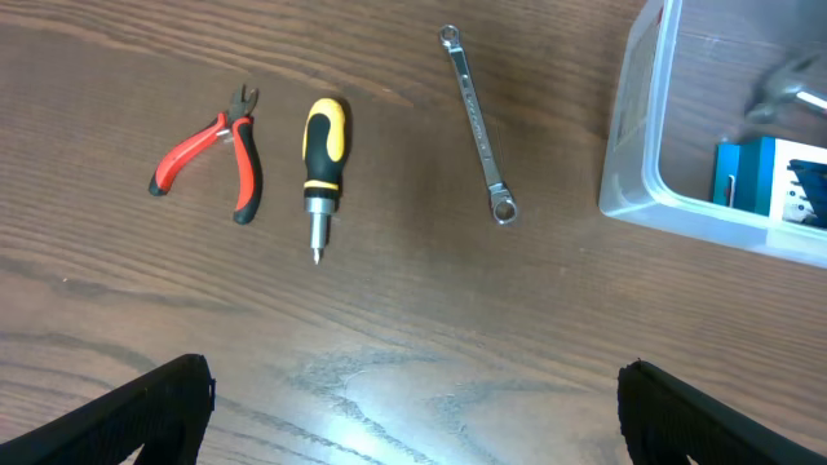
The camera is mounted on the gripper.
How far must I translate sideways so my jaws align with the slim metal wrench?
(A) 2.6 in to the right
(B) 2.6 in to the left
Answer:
A
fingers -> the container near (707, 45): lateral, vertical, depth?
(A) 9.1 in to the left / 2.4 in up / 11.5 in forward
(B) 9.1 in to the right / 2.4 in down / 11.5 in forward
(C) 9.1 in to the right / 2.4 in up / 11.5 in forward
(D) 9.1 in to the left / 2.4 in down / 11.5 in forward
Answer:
C
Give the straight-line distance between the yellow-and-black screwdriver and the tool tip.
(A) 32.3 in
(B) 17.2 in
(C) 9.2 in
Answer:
C
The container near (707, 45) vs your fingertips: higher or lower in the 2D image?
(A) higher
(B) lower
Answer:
A
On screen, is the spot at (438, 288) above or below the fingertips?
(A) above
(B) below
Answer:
A
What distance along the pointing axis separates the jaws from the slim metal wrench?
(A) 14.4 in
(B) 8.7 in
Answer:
B
